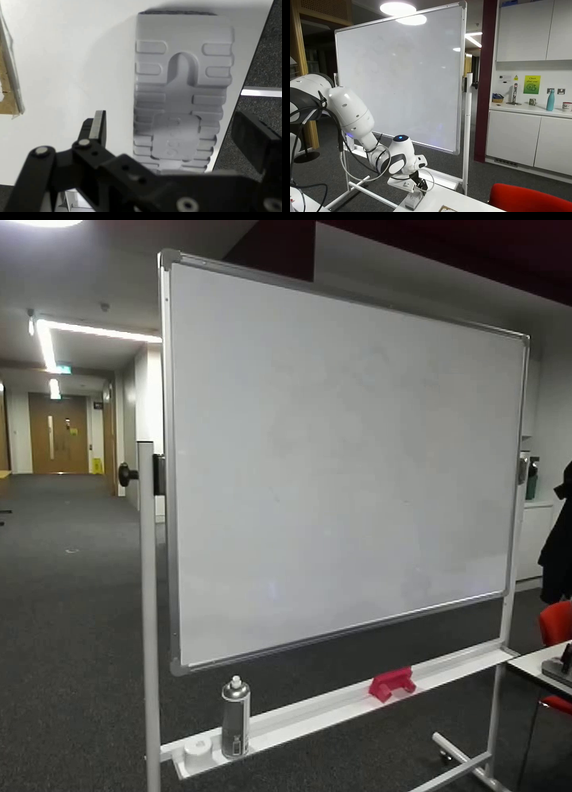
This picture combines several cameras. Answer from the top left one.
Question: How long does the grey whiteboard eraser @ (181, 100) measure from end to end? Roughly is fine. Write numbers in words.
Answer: Eleven centimetres

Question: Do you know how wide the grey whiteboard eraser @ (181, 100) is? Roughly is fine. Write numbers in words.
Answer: Five centimetres

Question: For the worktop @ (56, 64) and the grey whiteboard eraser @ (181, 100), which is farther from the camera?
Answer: The worktop

